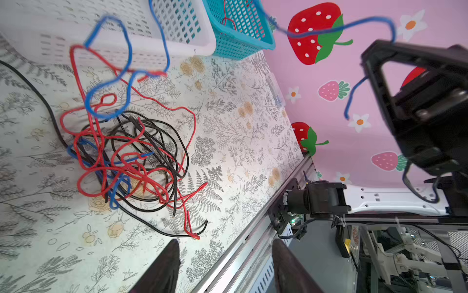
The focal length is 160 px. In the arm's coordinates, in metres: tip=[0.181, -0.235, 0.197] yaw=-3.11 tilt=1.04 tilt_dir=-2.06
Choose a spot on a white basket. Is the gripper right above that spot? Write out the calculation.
White basket: pixel (41, 26)
Where the gripper would land: (136, 235)
Gap right in the picture ≈ -0.124 m
Gap up in the picture ≈ 0.150 m
Picture right, in the arm's axes = (cos(yaw), sin(yaw)) = (cos(-3.11), sin(-3.11)) = (-1.000, -0.032)
Picture up, in the arm's axes = (-sin(yaw), cos(yaw)) = (0.032, -1.000)
Move = gap right × picture right + gap up × picture up = -0.124 × (-1.000, -0.032) + 0.150 × (0.032, -1.000) = (0.129, -0.146) m
Goal = tip + move = (0.181, -0.235) + (0.129, -0.146) = (0.310, -0.381) m
Length of the move = √(0.129² + (-0.146)²) = 0.195 m
Lined up (within 0.02 m)? 0.195 ≥ 0.02, so no
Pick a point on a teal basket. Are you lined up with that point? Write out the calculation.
Teal basket: pixel (229, 46)
Where the gripper would land: (136, 235)
Gap right in the picture ≈ 0.116 m
Gap up in the picture ≈ 0.380 m
Picture right, in the arm's axes = (cos(yaw), sin(yaw)) = (cos(-3.11), sin(-3.11)) = (-1.000, -0.032)
Picture up, in the arm's axes = (-sin(yaw), cos(yaw)) = (0.032, -1.000)
Move = gap right × picture right + gap up × picture up = 0.116 × (-1.000, -0.032) + 0.380 × (0.032, -1.000) = (-0.104, -0.384) m
Goal = tip + move = (0.181, -0.235) + (-0.104, -0.384) = (0.077, -0.619) m
Length of the move = √((-0.104)² + (-0.384)²) = 0.398 m
Lined up (within 0.02 m)? 0.398 ≥ 0.02, so no
